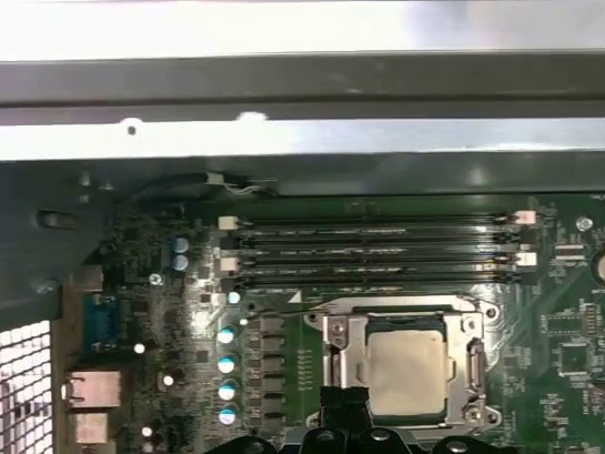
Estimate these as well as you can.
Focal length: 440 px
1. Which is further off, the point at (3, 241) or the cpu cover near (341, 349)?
The cpu cover near (341, 349).
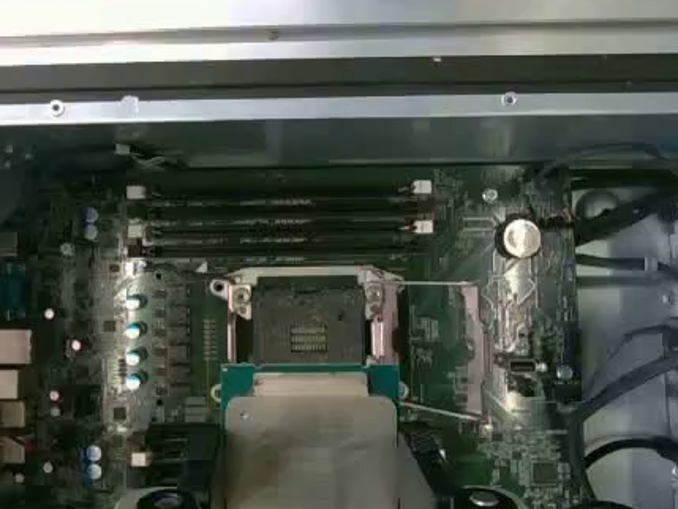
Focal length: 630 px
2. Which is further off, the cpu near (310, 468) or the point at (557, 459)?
The point at (557, 459).
